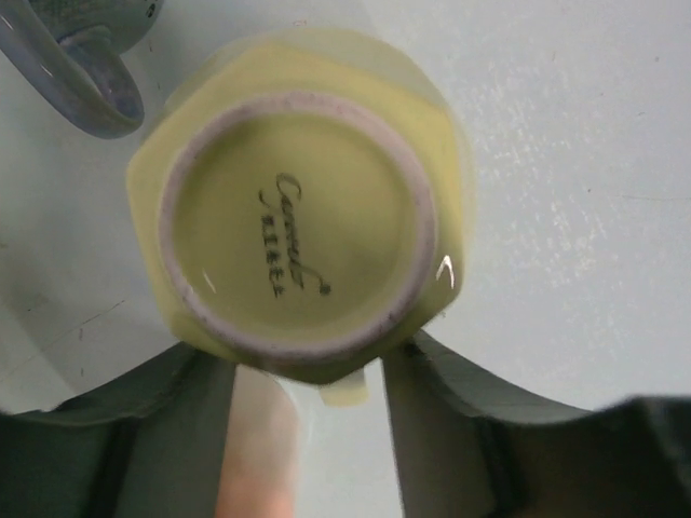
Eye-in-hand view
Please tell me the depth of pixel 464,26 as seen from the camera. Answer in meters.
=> 0.170 m
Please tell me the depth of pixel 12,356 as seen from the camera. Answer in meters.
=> 0.206 m
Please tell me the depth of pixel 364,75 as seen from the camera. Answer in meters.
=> 0.074 m
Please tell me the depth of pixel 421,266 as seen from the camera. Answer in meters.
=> 0.079 m
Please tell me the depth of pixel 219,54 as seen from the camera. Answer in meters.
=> 0.170 m
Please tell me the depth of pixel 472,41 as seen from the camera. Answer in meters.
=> 0.172 m
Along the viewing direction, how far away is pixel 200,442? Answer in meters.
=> 0.091 m
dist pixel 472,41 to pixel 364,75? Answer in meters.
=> 0.118 m
